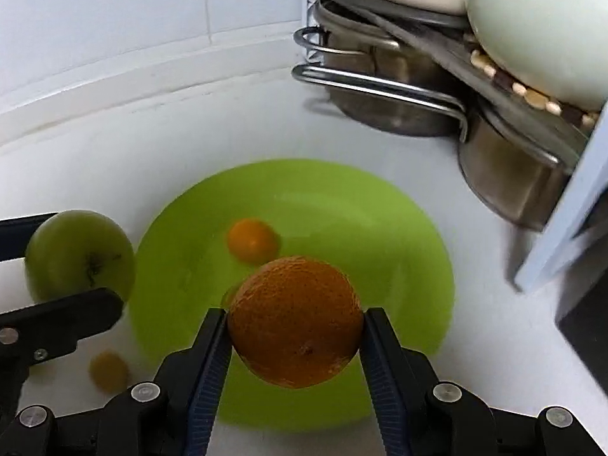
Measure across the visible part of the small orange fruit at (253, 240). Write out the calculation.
Real size: about 3.4 cm
Opposite edges: (229, 252), (275, 231)
Size in the image = sqrt((275 - 229)^2 + (252 - 231)^2) = 51 px
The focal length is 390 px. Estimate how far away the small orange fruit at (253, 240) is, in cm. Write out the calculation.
Distance = focal length * real size / size in the image = 390 * 3.4 / 51 = 26.0 cm
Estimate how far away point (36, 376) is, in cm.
21.0
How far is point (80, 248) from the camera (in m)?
0.131
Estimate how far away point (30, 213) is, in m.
0.321
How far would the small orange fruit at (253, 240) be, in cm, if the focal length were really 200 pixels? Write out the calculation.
Distance = focal length * real size / size in the image = 200 * 3.4 / 51 = 13.3 cm
